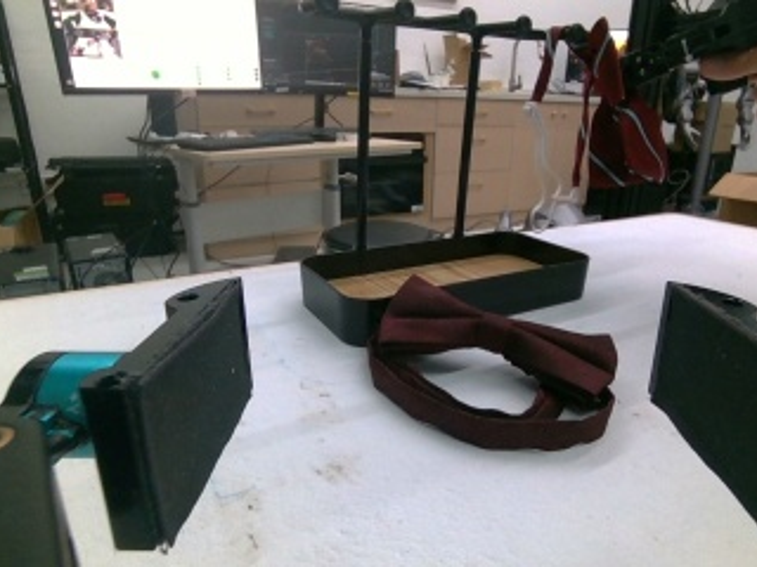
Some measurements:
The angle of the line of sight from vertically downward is 71 deg.
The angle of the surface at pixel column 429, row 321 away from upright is 72 deg.
